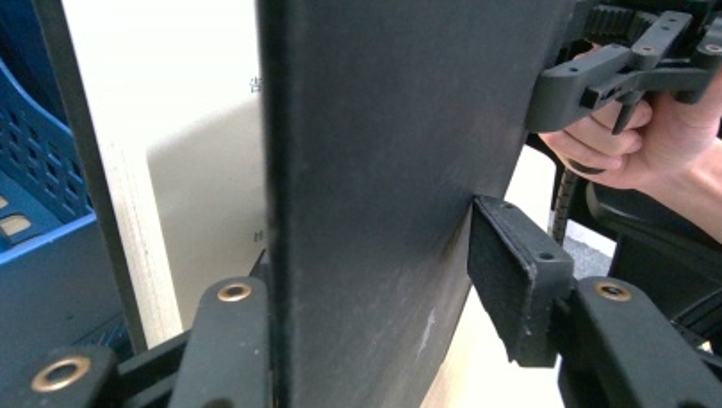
Of the spot at pixel (569, 351) and the spot at pixel (697, 289), the camera is farther from the spot at pixel (697, 289).
The spot at pixel (72, 332) and the spot at pixel (63, 189) differ in depth, and the closer of them is the spot at pixel (72, 332).
Measured from the camera, the farther of the spot at pixel (161, 396) and the spot at pixel (689, 22) is the spot at pixel (689, 22).
Judging by eye, the spot at pixel (91, 325) is 16.8 centimetres from the camera.
